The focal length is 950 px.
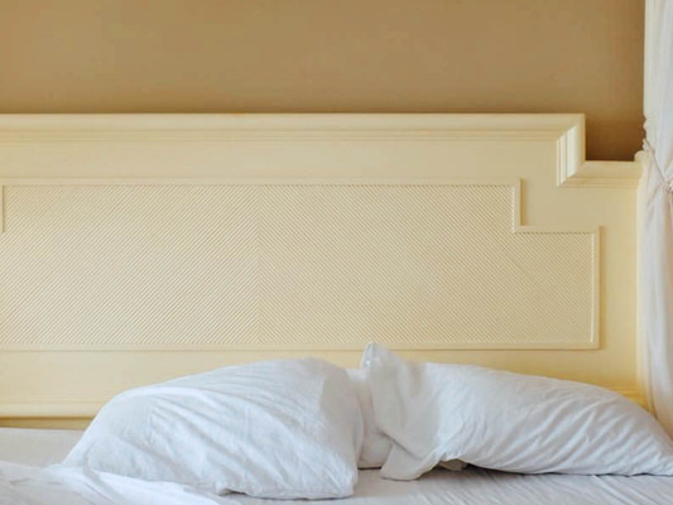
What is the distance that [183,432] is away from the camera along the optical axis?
6.70 feet

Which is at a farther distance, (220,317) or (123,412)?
(220,317)

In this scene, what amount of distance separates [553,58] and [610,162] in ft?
1.09

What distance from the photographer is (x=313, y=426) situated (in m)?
2.05

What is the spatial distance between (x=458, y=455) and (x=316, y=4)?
1.30 metres

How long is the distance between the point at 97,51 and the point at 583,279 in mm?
1494

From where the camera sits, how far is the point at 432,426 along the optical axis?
220cm

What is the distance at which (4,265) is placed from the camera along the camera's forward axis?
2.51m

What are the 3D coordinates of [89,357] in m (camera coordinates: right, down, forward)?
(-0.68, 0.29, 2.54)

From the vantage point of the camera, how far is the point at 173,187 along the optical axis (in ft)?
8.38

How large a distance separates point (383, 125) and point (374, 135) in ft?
0.12

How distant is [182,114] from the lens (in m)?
2.57

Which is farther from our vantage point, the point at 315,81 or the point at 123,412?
the point at 315,81

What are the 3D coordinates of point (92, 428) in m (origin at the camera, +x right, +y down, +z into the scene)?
(-0.55, 0.40, 2.11)

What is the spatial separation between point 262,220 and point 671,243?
108 cm

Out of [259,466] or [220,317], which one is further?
[220,317]

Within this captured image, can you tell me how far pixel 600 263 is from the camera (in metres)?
2.71

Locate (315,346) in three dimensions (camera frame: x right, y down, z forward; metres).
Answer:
(-0.06, 0.26, 2.61)

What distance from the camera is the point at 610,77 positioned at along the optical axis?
277 cm

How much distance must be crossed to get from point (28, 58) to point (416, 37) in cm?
109

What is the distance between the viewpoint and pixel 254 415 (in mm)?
2067
